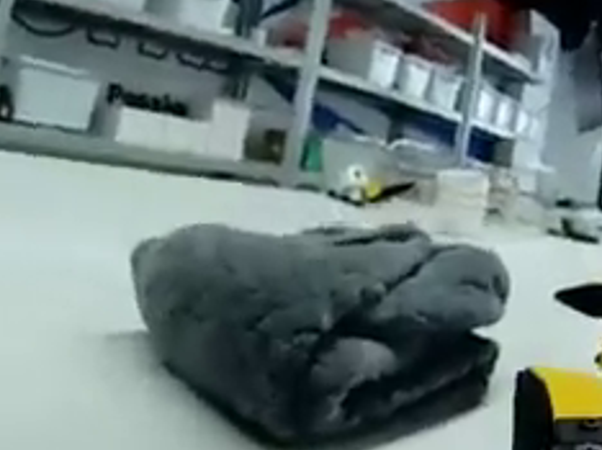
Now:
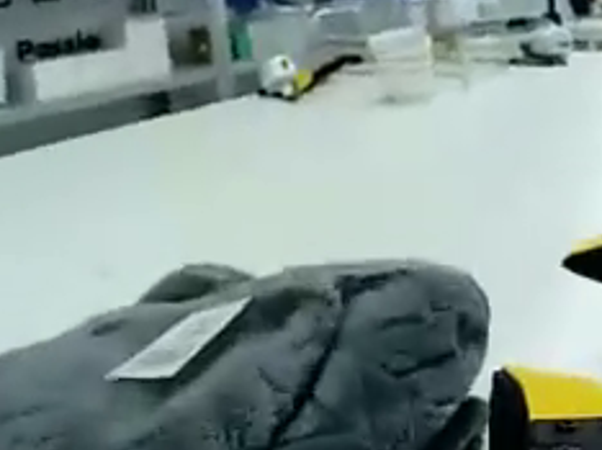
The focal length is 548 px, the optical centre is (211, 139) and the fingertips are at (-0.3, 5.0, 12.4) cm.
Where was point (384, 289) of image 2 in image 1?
[457, 248]
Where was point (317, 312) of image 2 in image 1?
[423, 241]
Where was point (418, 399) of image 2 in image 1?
[468, 299]
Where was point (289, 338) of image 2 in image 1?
[409, 244]
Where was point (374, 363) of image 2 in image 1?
[450, 272]
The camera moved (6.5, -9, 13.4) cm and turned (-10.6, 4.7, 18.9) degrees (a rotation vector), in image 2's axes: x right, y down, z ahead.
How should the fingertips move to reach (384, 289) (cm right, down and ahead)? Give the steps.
In image 1: (457, 248)
Lens distortion: large, but it has little effect on this depth
With the camera's turn undone = (457, 248) rotated by (10.6, -4.7, -18.9) degrees = (409, 71)
Shift in y = 71 − 289 = -218 px
Pixels from centre = 71 − 139 = -68 px
Depth = (focal length × move down − pixels from centre × move ahead) / shift = (548 × (-9) − (-68) × 13.4) / (-218) = (-4932 − (-911.2)) / (-218) = -4020.8 / (-218) = 18.4 cm
Right of the camera ≈ 6.2 cm
Down from the camera ≈ 5.4 cm
From the fingertips = (right, down, depth) − fingertips = (6.2, 5.4, 18.4) − (-0.3, 5.0, 12.4) = (6.5, 0.4, 6.0) cm
Between the fingers? no
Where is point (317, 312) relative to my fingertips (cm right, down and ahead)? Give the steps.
In image 1: (423, 241)
Lens distortion: large, but it has little effect on this depth
With the camera's turn undone = (423, 241) rotated by (10.6, -4.7, -18.9) degrees = (377, 75)
Shift in y = 75 − 312 = -237 px
Pixels from centre = 75 − 139 = -64 px
Depth = (focal length × move down − pixels from centre × move ahead) / shift = (548 × (-9) − (-64) × 13.4) / (-237) = (-4932 − (-857.6)) / (-237) = -4074.4 / (-237) = 17.2 cm
Right of the camera ≈ 3.5 cm
Down from the camera ≈ 5.7 cm
From the fingertips = (right, down, depth) − fingertips = (3.5, 5.7, 17.2) − (-0.3, 5.0, 12.4) = (3.8, 0.7, 4.8) cm
Between the fingers? no
